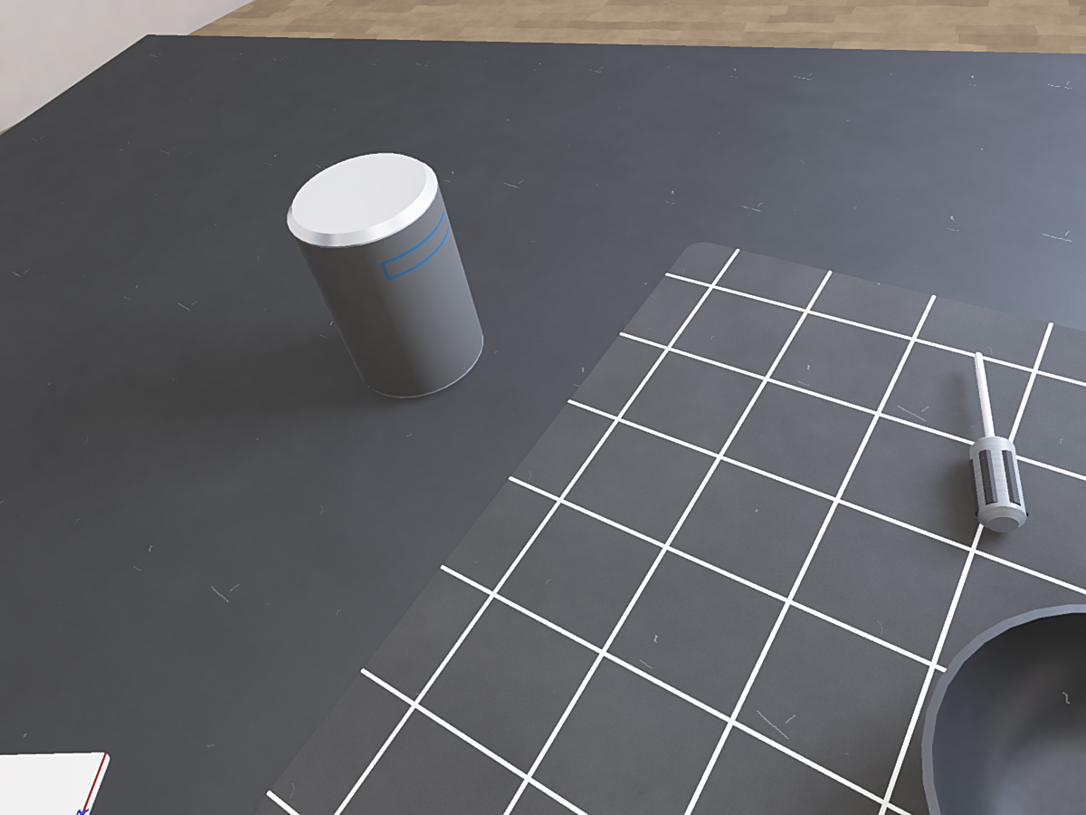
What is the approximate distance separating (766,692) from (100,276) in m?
0.53

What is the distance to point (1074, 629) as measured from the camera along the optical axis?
0.878ft

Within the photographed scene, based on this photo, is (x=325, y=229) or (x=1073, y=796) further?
(x=325, y=229)

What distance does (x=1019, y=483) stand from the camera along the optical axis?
322 millimetres

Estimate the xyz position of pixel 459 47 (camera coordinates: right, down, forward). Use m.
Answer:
(-0.078, -0.333, 0.729)

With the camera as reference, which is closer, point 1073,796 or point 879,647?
point 1073,796

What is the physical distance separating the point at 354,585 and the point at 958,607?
0.833 feet

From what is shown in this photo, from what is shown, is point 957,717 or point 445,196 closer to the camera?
point 957,717

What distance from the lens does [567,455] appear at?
388 millimetres

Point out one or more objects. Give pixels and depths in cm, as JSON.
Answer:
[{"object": "screwdriver", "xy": [995, 473], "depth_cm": 32.4}]

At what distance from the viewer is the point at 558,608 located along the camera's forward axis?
0.33 meters

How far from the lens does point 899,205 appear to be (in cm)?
47.6

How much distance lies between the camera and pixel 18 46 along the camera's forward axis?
236.6cm

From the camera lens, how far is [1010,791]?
25.9 cm

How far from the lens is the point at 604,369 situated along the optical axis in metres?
0.42

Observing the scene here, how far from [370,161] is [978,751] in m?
0.36

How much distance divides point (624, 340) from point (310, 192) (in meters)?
0.18

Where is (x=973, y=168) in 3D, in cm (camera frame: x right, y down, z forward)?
(26.6, -14.8, 48.7)
